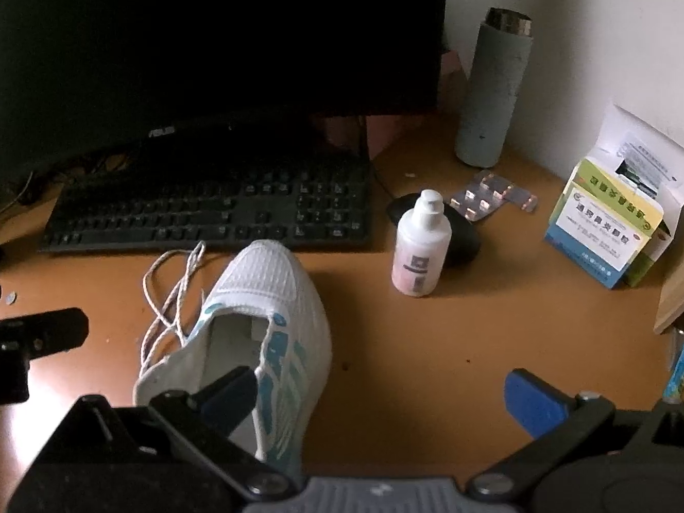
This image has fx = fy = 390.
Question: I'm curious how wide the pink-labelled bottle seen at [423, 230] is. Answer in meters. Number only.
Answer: 0.042

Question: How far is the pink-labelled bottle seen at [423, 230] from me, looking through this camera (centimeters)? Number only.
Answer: 30.0

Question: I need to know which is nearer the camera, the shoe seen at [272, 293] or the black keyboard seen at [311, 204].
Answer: shoe

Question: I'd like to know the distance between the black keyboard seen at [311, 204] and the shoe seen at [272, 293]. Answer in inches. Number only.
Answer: 5.8

